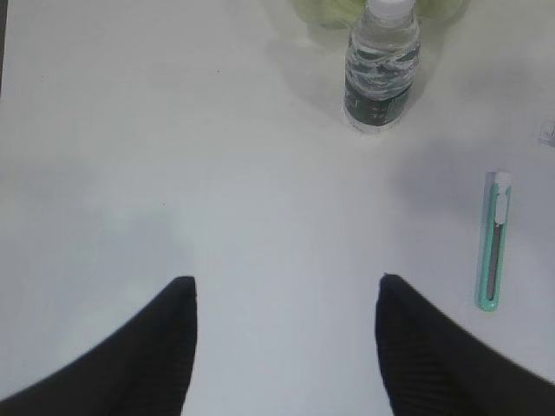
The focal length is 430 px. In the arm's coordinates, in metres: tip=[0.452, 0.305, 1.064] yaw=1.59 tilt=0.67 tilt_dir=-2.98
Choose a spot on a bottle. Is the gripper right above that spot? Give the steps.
Bottle: pixel (384, 39)
Where the gripper would land: (316, 319)
Offset right in the image ~ 0.056 m
Offset up in the image ~ 0.191 m
Image right, in the arm's axes = (cos(yaw), sin(yaw)) = (cos(1.59), sin(1.59)) = (-0.019, 1.000)
Image up, in the arm's axes = (-sin(yaw), cos(yaw)) = (-1.000, -0.019)
Move = offset right * image right + offset up * image up = 0.056 * (-0.019, 1.000) + 0.191 * (-1.000, -0.019) = (-0.192, 0.052) m
New position = tip + move = (0.452, 0.305) + (-0.192, 0.052) = (0.260, 0.357) m
Distance to move = sqrt((-0.192)**2 + 0.052**2) = 0.199 m
Lined up (within 0.02 m)? 0.199 >= 0.02, so no
